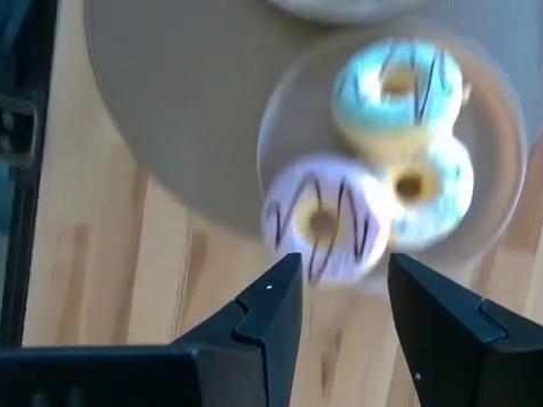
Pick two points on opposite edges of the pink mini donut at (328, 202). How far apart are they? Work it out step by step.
Actual size: about 8.4 cm
Edges: (276, 178), (379, 257)
Size in the image = sqrt((379 - 276)^2 + (257 - 178)^2) = 130 px
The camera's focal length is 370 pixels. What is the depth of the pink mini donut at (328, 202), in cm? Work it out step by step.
Distance = focal length * actual size / size in the image = 370 * 8.4 / 130 = 23.9 cm
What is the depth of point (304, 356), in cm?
29.9
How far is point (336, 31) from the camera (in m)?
0.278
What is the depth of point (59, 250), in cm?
31.4
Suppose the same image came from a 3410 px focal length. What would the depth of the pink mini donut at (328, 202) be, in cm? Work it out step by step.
Distance = focal length * actual size / size in the image = 3410 * 8.4 / 130 = 220.3 cm
